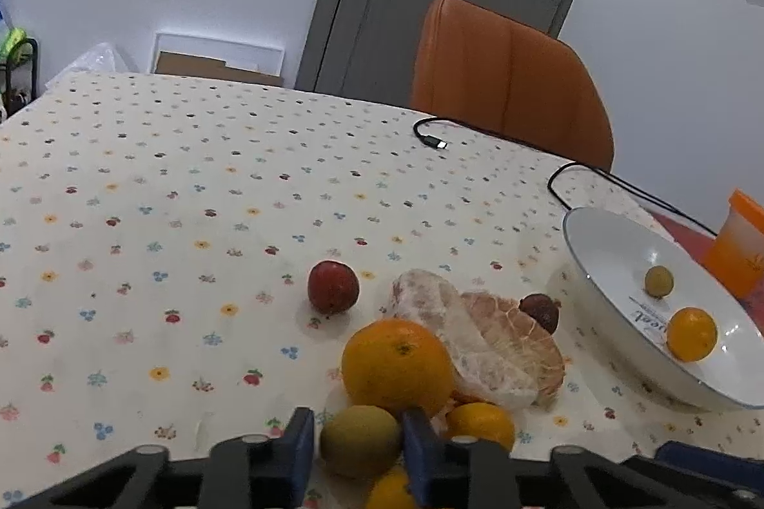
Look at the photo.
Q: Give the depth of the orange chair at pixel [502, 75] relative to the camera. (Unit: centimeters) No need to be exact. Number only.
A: 67
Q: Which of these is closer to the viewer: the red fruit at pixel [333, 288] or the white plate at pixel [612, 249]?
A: red fruit
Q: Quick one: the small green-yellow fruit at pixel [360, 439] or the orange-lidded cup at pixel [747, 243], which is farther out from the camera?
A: orange-lidded cup
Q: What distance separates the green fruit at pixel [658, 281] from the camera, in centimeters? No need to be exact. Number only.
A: 33
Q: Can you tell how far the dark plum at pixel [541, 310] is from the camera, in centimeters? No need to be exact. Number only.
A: 24
